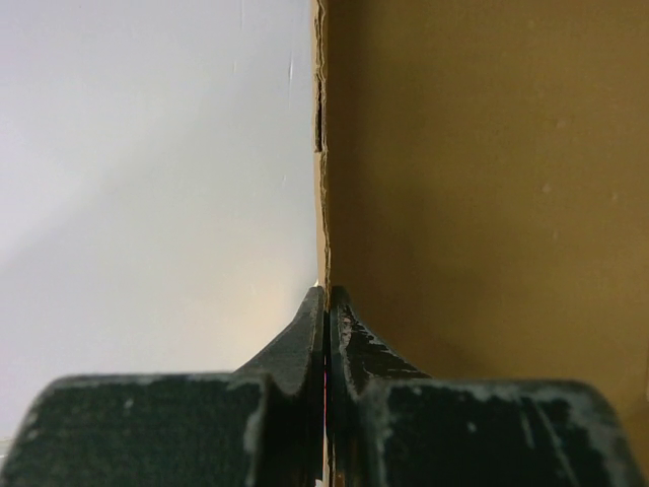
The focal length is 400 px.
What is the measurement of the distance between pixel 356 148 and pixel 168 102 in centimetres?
38.8

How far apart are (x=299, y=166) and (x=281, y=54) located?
147mm

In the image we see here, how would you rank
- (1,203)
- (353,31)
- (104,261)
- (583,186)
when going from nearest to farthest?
(353,31), (583,186), (1,203), (104,261)

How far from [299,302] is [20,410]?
0.457 metres

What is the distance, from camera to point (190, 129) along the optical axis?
492mm

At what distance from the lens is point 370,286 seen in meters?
0.175

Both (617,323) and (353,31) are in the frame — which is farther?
(617,323)

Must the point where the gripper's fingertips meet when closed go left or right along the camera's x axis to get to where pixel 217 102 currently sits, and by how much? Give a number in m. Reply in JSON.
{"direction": "left", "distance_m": 0.138}

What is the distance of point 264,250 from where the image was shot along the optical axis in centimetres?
60.9

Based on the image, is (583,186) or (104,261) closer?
(583,186)

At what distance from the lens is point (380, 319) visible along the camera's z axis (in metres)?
0.177

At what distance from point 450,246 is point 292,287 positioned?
504mm

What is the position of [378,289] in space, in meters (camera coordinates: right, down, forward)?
(0.021, 0.021, 0.175)

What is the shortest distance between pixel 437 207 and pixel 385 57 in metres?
0.067

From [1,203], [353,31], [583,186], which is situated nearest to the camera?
[353,31]

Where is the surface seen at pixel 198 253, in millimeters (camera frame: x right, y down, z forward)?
(-193, 15, 576)

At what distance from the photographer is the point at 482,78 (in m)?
0.167

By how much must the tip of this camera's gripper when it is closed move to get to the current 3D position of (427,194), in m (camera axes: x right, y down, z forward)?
(0.044, -0.040, 0.023)

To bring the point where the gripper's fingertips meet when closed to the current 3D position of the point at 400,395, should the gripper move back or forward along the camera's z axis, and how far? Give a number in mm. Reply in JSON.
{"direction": "back", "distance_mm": 117}

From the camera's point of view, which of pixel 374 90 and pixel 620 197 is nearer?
pixel 374 90

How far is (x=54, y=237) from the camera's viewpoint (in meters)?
0.499

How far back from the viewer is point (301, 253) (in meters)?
0.633

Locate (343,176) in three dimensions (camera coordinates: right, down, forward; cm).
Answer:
(0.5, -2.8, 16.6)

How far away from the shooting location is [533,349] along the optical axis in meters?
0.192

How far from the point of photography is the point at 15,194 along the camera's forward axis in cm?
46.2

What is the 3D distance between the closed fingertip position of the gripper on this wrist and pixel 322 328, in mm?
45

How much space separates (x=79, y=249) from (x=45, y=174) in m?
0.105
